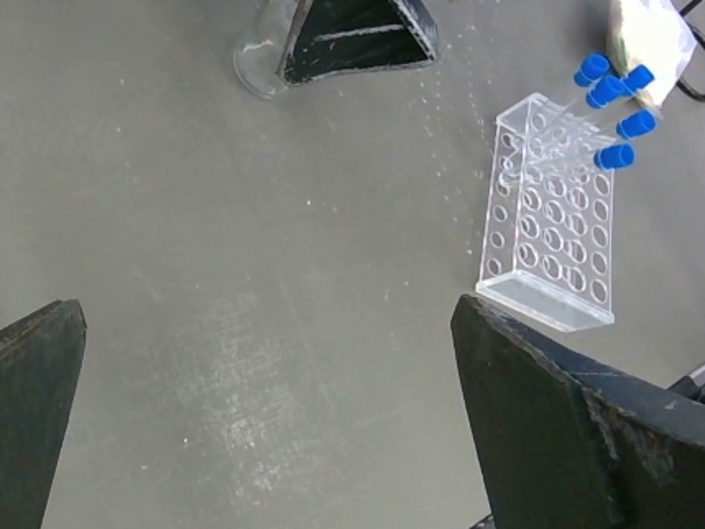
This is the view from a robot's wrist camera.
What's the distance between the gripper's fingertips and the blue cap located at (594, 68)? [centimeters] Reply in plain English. 29.8 centimetres from the fingertips.
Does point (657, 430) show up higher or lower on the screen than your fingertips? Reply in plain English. Point (657, 430) is lower in the picture.
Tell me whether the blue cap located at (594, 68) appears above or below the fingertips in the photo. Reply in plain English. The blue cap located at (594, 68) appears above the fingertips in the photo.
